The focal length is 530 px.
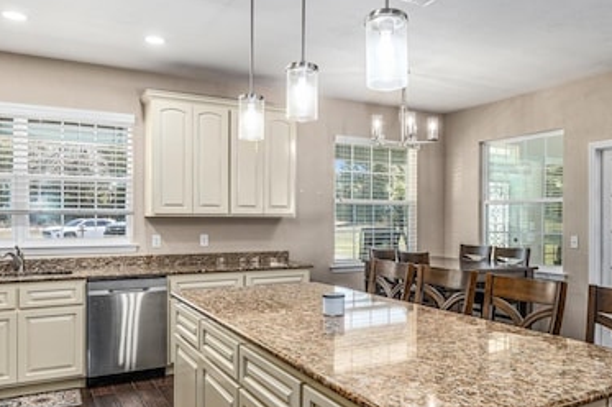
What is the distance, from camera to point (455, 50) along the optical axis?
13.7ft

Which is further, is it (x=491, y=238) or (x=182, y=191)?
(x=491, y=238)

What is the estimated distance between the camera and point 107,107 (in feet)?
16.0

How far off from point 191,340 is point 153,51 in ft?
8.66

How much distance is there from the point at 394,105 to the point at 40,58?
3.53m

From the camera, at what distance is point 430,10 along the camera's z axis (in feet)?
11.2

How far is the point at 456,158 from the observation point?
20.9 feet

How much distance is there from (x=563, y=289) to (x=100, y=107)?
13.5ft

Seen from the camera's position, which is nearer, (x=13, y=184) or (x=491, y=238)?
(x=13, y=184)

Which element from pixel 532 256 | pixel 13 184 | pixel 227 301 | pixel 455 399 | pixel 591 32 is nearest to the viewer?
pixel 455 399

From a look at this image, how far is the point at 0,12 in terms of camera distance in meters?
3.72

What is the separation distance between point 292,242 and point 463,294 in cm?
298

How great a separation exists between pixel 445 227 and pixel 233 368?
478 centimetres

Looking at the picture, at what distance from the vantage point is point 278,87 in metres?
5.52

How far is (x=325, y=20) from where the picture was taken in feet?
12.1

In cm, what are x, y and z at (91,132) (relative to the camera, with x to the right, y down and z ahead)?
(-184, -61, 483)

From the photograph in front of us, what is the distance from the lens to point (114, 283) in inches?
169

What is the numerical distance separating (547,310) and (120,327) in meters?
3.32

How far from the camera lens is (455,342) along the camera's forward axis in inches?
74.7

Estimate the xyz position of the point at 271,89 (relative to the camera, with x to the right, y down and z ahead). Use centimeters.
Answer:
(-33, -115, 551)

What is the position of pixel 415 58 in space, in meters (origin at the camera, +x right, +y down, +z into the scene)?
(0.92, -1.19, 4.39)

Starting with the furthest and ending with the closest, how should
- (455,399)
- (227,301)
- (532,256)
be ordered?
(532,256) → (227,301) → (455,399)

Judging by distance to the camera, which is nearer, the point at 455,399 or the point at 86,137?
the point at 455,399
